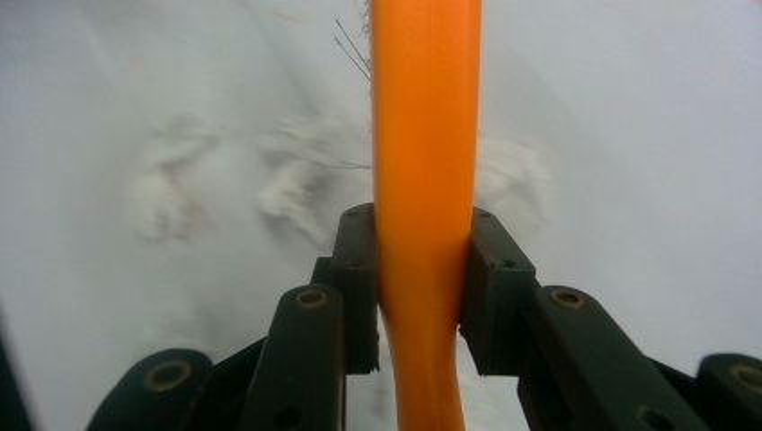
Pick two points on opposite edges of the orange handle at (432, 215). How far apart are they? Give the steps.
Real size ≈ 2.1 cm
Endpoints: (376, 215), (469, 215)
Size in pixels = 469 - 376 = 93 px
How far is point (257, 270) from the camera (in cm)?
21.2
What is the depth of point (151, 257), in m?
0.21
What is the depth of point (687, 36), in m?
0.26
